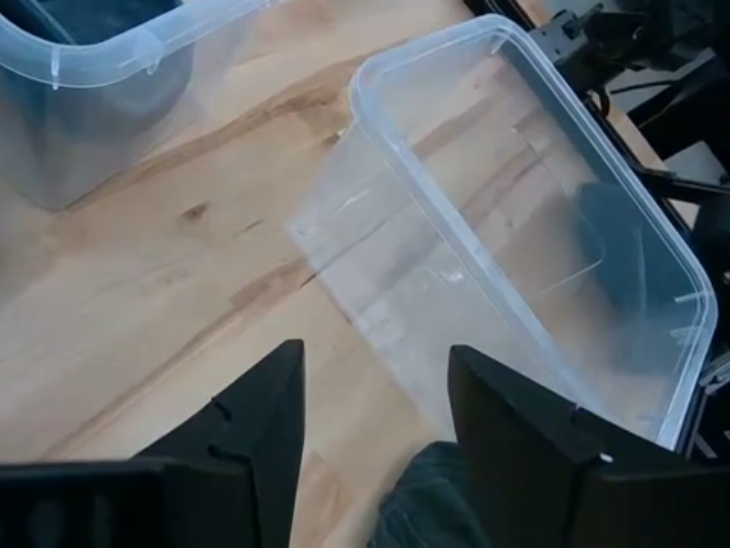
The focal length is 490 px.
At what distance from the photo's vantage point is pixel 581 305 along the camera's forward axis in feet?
1.70

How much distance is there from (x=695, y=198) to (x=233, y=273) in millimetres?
553

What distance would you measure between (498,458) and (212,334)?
0.26 metres

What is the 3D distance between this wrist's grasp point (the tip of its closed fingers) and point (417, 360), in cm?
24.1

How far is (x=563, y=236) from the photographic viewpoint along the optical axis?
548 mm

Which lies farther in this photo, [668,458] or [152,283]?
[152,283]

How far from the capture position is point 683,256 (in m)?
0.35

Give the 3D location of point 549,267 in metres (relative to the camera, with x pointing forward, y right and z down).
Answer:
(0.516, 0.189, -0.007)

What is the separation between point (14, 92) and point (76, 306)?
122mm

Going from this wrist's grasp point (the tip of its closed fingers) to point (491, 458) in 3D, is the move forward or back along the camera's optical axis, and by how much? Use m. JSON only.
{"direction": "back", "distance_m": 0.025}

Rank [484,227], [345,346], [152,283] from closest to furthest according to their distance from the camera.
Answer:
[152,283], [345,346], [484,227]

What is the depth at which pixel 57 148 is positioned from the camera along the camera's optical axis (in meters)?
0.23

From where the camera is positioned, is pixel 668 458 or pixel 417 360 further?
pixel 417 360

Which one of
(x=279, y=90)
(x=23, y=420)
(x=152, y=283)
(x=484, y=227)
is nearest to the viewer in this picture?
(x=23, y=420)

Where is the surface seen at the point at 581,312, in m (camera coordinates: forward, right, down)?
(0.515, 0.221, 0.040)

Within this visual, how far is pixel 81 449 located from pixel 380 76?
251mm

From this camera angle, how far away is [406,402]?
1.206 ft

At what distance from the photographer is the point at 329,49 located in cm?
46.5

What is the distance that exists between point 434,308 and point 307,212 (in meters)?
0.11

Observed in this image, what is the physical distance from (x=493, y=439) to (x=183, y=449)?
0.167ft

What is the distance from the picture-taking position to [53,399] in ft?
0.83

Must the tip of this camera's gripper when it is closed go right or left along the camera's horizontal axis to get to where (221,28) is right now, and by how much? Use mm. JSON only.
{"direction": "left", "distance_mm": 68}

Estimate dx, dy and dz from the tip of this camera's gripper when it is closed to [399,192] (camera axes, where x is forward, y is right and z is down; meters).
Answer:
(0.157, 0.014, -0.064)

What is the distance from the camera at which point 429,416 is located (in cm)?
37.2

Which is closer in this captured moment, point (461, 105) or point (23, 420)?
point (23, 420)

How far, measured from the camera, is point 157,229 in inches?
12.44

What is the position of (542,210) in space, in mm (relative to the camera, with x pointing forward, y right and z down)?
(547, 192, -69)
